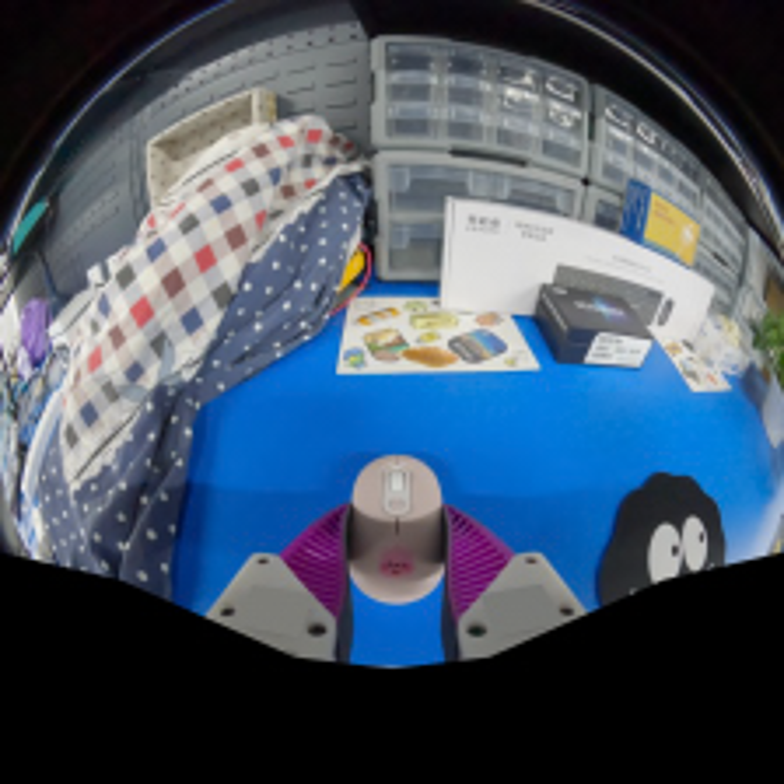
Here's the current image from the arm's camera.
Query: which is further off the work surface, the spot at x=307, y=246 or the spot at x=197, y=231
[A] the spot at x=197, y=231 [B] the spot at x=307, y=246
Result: [A] the spot at x=197, y=231
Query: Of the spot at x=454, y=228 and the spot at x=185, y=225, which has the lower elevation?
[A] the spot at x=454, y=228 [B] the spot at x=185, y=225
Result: [A] the spot at x=454, y=228
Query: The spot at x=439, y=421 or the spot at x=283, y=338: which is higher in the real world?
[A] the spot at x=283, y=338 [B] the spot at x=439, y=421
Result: [A] the spot at x=283, y=338
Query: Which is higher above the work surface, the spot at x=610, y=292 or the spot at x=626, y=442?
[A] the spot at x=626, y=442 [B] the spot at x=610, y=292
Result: [B] the spot at x=610, y=292
